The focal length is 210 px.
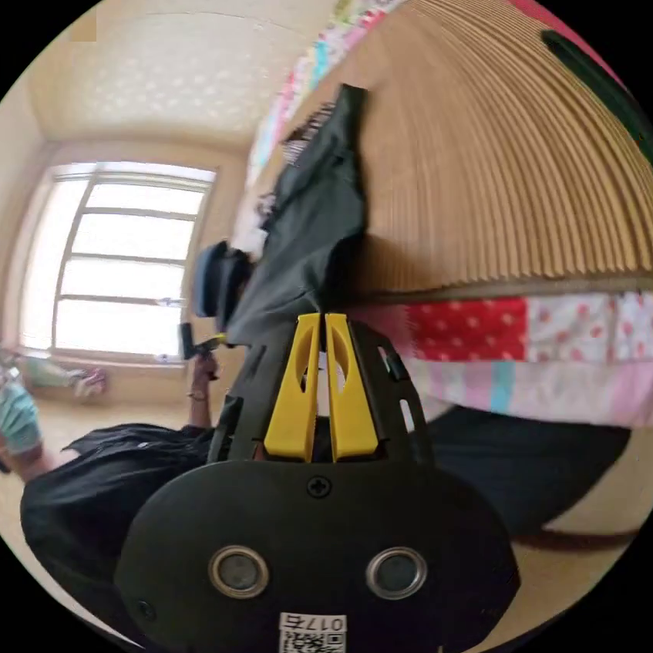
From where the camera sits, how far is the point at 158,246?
1.652m

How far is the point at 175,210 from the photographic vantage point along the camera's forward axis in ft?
5.625

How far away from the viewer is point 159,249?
165.8cm

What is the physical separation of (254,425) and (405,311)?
0.682 feet

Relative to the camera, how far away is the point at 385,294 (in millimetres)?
256

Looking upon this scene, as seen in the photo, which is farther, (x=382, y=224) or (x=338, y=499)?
(x=382, y=224)

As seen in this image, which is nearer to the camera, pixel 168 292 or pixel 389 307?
pixel 389 307

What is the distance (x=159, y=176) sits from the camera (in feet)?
4.982

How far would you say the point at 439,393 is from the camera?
0.231 m

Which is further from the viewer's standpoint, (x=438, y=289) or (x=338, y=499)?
(x=438, y=289)

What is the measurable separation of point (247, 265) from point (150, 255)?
167.4 centimetres

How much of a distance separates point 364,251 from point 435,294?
13.2cm

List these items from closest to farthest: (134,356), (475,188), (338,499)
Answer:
(338,499), (475,188), (134,356)

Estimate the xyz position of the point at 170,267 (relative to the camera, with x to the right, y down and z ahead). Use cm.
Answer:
(-152.3, -56.8, 172.9)

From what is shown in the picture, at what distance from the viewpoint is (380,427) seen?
0.065 m

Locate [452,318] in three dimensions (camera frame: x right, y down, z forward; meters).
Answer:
(0.121, -0.008, 0.186)

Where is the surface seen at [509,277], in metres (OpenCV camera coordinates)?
(0.151, -0.039, 0.137)

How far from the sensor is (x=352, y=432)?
0.064m

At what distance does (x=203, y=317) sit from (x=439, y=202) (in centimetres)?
118.5

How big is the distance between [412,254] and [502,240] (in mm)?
101

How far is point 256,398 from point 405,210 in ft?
0.865

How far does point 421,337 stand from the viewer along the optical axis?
223mm

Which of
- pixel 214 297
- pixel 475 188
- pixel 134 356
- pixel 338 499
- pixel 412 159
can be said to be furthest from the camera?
pixel 134 356
